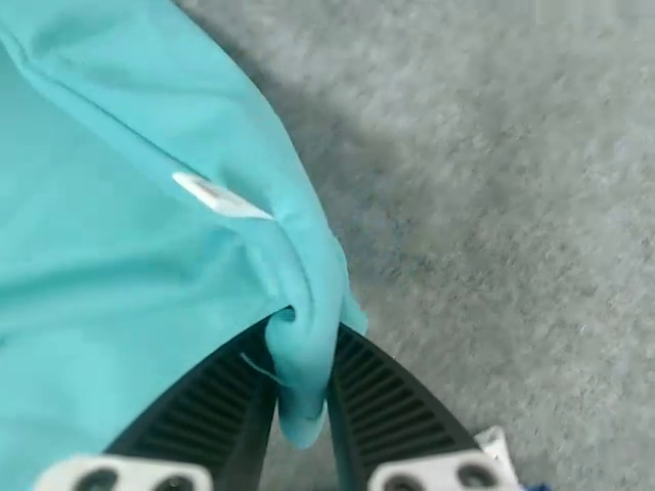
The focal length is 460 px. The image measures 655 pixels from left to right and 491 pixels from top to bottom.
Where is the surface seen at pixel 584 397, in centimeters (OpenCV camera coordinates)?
(13.8, 8.4, 25.8)

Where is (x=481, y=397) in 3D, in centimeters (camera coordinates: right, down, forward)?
(7.4, 7.8, 23.9)

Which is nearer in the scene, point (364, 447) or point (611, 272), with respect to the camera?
point (364, 447)

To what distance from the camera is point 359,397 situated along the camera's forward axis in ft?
0.32

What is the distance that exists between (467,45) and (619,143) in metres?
0.10

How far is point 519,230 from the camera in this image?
227 millimetres

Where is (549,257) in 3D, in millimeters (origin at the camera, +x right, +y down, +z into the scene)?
(107, 6, 234)

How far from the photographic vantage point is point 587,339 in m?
0.25

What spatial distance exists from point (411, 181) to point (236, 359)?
128mm

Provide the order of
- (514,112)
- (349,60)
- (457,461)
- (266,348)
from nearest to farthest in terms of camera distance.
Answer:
(457,461) → (266,348) → (349,60) → (514,112)

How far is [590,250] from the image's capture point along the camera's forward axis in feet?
0.79

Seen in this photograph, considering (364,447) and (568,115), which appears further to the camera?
(568,115)

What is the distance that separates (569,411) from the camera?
0.26 m

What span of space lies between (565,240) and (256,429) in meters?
0.20

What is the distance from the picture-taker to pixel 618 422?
269 millimetres

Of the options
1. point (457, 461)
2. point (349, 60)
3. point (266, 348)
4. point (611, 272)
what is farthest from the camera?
point (611, 272)

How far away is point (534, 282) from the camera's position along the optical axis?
235 mm

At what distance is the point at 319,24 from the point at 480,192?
0.338ft

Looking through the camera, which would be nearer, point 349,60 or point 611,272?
point 349,60

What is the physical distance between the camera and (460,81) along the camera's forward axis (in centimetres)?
20.5

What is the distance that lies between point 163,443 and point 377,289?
0.458 feet

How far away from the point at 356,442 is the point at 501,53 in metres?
0.19

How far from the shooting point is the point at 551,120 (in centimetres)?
22.1
